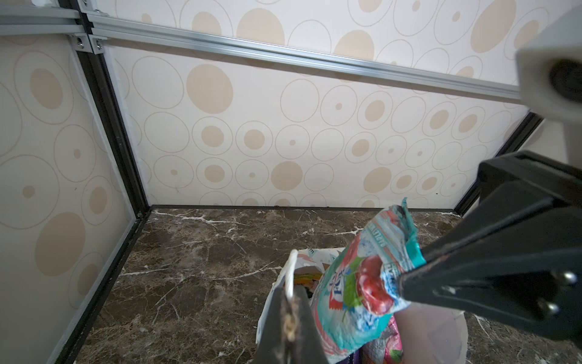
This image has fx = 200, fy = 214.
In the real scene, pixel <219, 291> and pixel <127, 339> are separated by 16 cm, point to point.
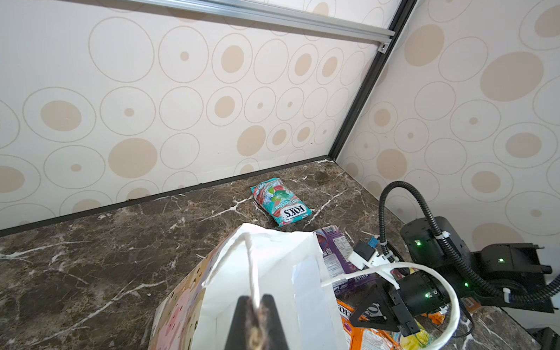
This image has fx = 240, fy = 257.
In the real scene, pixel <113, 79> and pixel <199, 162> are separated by 29 cm, point to point.
